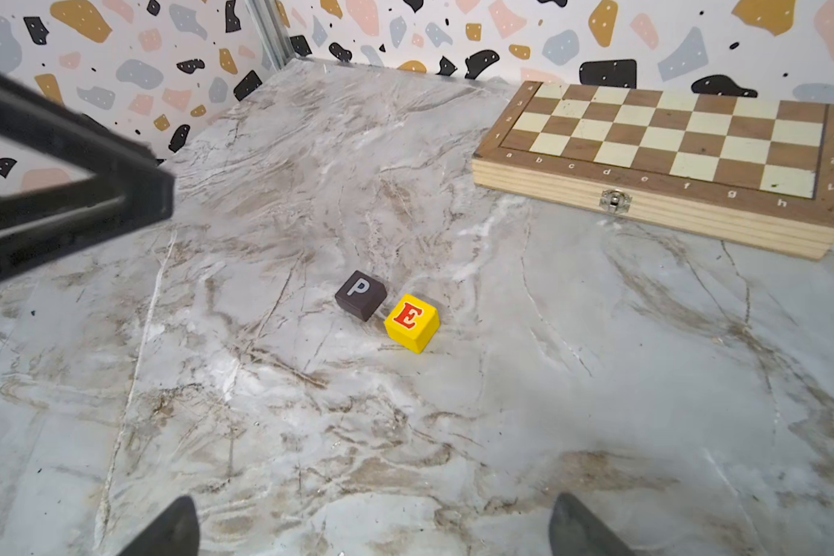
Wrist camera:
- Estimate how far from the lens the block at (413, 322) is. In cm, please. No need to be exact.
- About 29 centimetres
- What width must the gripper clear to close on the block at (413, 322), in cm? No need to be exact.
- About 3 centimetres
